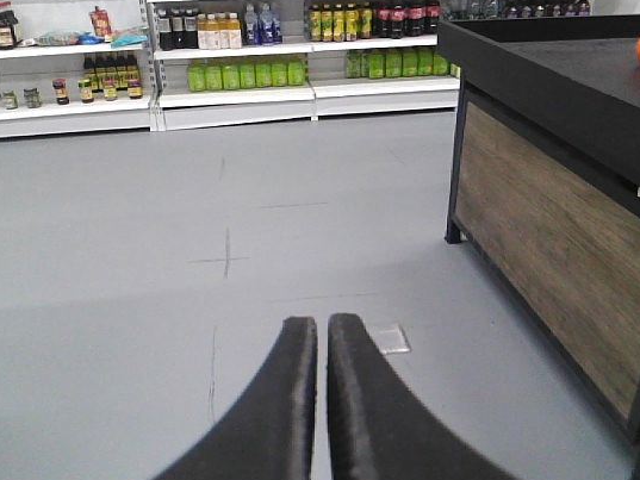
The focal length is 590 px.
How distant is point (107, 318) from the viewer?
1798 mm

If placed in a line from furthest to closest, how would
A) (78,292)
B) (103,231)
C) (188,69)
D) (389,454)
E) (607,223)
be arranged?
(188,69) → (103,231) → (78,292) → (607,223) → (389,454)

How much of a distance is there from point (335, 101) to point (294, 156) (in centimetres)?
68.6

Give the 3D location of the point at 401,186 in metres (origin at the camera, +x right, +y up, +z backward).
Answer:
(0.364, 0.241, -2.645)

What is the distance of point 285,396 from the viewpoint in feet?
0.284

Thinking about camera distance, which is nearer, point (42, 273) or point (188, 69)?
point (42, 273)

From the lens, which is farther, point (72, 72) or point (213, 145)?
point (72, 72)

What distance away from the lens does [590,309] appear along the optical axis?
4.278ft

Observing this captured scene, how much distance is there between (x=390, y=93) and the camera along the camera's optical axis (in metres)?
3.530

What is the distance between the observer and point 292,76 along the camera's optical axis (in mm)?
3599

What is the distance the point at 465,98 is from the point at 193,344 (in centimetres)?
112.4

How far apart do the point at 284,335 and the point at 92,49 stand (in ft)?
11.700

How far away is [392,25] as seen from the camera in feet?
11.453

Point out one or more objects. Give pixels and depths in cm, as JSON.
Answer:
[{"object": "shelves", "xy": [235, 94], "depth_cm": 351.4}]

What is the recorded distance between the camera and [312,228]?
2301 mm

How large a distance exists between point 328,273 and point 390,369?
190.2 centimetres

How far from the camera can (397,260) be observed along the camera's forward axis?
81.11 inches

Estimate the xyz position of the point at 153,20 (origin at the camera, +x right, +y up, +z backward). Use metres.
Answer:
(-0.998, 1.314, -3.490)
